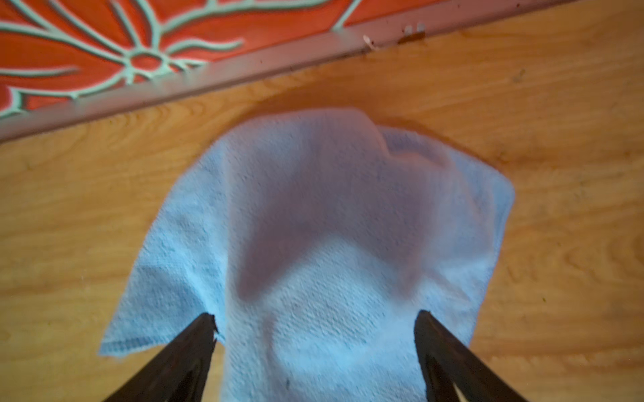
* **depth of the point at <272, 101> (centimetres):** 17.0
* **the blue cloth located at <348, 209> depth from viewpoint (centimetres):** 12.1
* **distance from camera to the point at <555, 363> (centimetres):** 13.2
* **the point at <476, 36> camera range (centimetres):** 15.6
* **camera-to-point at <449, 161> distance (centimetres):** 13.4
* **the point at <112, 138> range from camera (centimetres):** 18.4
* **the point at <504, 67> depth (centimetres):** 15.1
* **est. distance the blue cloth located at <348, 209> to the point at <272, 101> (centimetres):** 10.1
